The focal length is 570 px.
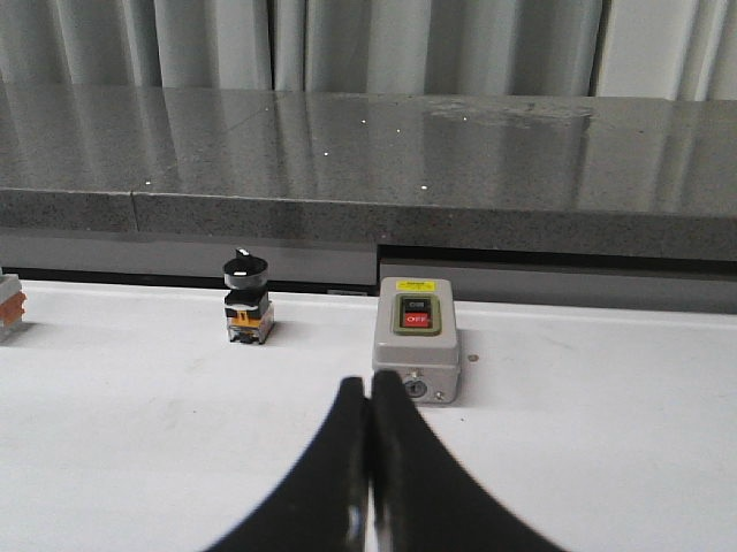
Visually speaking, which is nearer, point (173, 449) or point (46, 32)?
point (173, 449)

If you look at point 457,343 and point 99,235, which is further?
point 99,235

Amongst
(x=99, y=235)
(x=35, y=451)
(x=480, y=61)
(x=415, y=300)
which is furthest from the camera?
(x=480, y=61)

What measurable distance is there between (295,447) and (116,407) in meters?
0.132

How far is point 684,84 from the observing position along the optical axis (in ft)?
3.270

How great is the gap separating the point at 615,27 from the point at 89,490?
1.032 metres

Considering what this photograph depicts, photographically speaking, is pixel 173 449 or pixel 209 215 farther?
pixel 209 215

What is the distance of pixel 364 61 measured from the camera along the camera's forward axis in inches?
43.54

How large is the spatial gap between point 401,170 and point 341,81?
0.590 meters

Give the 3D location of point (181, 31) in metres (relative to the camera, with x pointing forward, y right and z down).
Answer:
(1.077, -0.345, -0.436)

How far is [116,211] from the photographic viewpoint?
0.517m

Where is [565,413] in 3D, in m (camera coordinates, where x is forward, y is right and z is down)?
(0.389, 0.137, 0.103)

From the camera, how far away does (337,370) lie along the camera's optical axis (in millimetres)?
433

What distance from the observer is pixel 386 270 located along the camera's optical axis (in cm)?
53.2

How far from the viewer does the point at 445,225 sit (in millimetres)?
491

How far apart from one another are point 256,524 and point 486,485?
29.8 centimetres

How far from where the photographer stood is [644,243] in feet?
1.563

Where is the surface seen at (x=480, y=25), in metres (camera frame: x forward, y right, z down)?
(1.067, 0.217, -0.443)

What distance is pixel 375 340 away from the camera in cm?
38.4

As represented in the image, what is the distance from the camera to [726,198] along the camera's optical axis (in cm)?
50.6

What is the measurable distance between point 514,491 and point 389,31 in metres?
0.936

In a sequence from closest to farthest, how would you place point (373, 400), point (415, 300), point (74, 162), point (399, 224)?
point (373, 400), point (415, 300), point (399, 224), point (74, 162)

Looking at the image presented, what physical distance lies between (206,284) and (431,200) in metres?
0.235
